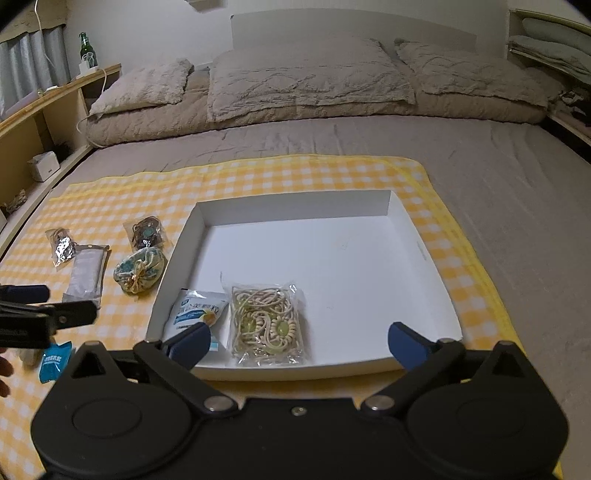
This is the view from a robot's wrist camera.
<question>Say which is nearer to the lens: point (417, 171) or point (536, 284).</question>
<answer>point (536, 284)</answer>
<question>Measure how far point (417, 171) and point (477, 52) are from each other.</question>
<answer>109.8 cm</answer>
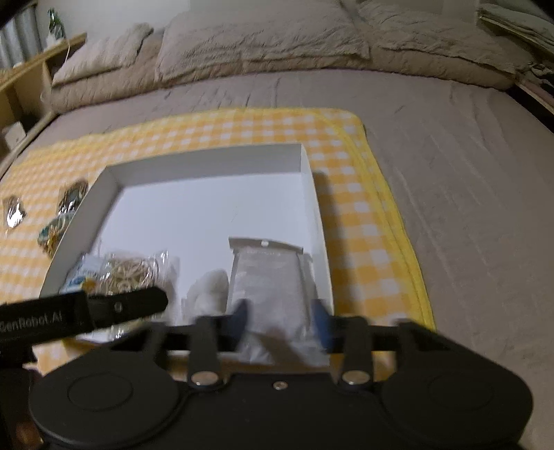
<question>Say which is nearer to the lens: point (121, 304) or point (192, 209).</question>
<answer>point (121, 304)</answer>
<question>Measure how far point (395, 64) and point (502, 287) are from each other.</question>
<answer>78.5 cm</answer>
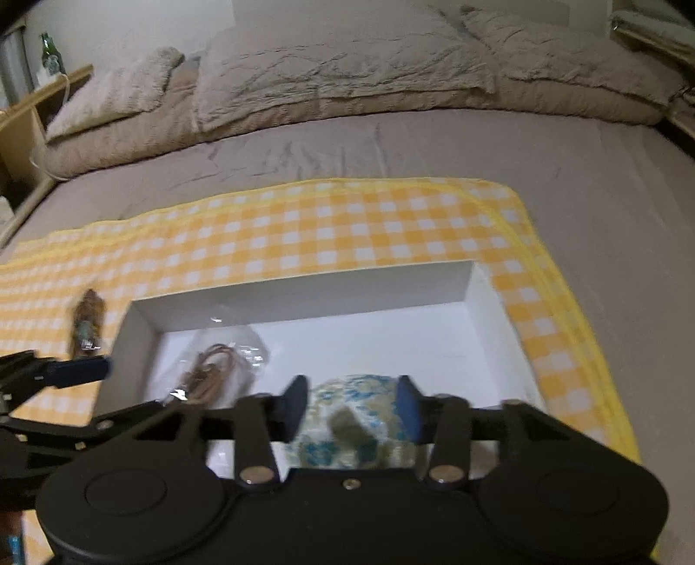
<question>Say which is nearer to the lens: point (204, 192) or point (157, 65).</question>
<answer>point (204, 192)</answer>
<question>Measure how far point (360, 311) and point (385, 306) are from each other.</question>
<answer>2.3 cm</answer>
